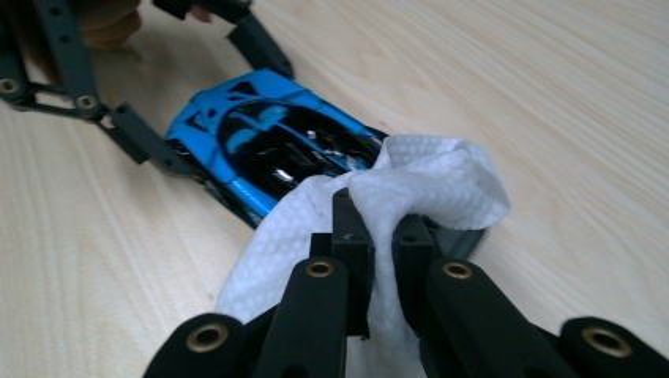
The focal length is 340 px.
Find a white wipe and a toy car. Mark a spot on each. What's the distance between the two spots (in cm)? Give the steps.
White wipe: pixel (431, 177), depth ≈ 9.1 cm
Toy car: pixel (265, 137), depth ≈ 15.1 cm
Gap across the image ≈ 5.9 cm
Depth gap = 15.1 - 9.1 = 6.0 cm
Distance = √(gap across the image² + depth gap²) = √(5.9² + 6.0²) = 8.4 cm
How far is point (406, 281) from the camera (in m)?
0.074
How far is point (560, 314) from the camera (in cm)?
12.9
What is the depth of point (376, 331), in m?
0.076
